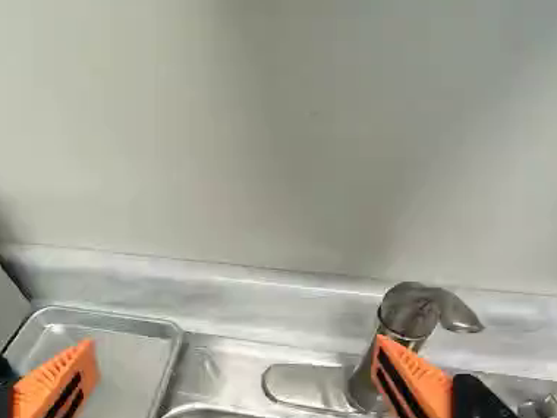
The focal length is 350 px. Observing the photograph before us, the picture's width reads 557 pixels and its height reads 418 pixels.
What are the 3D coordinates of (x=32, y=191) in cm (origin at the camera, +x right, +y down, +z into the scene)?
(-30.6, -2.3, 41.2)

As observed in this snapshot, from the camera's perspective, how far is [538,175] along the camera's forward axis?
35.2cm

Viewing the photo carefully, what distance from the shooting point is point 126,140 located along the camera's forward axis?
1.185 ft

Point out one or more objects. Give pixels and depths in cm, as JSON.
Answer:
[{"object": "shallow rectangular tray", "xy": [119, 385], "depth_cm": 40.1}, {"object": "faucet", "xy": [406, 311], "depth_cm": 30.5}]

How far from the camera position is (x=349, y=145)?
348mm

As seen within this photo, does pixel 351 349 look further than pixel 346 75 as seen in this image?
Yes

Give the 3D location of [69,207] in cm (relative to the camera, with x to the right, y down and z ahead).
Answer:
(-26.5, -0.3, 42.3)

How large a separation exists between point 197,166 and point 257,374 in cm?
27.1

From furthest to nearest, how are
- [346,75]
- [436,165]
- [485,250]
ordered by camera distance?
[485,250], [436,165], [346,75]

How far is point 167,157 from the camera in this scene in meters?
0.370

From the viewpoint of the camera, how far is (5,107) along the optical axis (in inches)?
13.77

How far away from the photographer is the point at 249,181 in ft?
1.245

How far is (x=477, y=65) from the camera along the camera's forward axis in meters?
0.303

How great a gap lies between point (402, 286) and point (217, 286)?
232 millimetres

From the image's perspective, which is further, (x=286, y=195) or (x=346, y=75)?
(x=286, y=195)

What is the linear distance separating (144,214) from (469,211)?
0.355 metres

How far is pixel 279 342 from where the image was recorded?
1.551ft

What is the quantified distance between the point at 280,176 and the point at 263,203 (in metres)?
0.038
